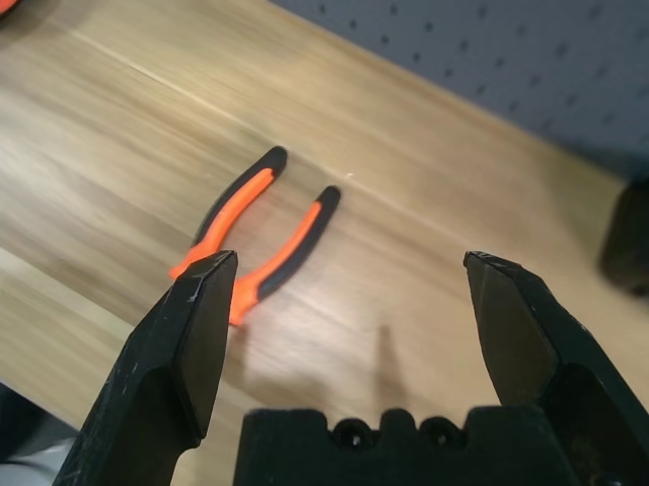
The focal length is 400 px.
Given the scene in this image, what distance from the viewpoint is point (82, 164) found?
23.8 centimetres

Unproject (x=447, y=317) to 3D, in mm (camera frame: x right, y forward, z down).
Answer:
(72, 225, 42)

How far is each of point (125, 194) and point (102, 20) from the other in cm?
13.8

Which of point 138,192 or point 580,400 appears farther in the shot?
point 138,192

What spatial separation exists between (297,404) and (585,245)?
0.199 m

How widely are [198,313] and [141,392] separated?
0.023 metres

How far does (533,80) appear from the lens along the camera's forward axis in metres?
0.236

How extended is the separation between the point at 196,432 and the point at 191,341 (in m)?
0.021

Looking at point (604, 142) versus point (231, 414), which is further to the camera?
point (604, 142)

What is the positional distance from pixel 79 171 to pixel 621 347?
33.2 cm

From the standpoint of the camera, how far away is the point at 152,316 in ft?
0.288

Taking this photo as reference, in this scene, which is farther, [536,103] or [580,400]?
[536,103]

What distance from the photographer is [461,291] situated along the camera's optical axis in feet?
0.758

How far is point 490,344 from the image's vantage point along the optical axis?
109 millimetres

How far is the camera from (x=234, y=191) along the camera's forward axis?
0.746ft

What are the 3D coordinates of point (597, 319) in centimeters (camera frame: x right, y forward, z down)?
(16.3, 23.3, 4.5)

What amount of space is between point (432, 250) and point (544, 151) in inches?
4.36

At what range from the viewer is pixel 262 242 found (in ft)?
0.756

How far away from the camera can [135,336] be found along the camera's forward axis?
0.082 meters

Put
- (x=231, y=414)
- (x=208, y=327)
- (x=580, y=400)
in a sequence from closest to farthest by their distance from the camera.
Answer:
(x=580, y=400) → (x=208, y=327) → (x=231, y=414)

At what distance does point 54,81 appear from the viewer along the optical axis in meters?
0.256

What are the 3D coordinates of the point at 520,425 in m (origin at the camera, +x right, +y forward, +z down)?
(0.030, 0.060, 0.028)

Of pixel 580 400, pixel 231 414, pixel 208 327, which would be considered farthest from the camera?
pixel 231 414
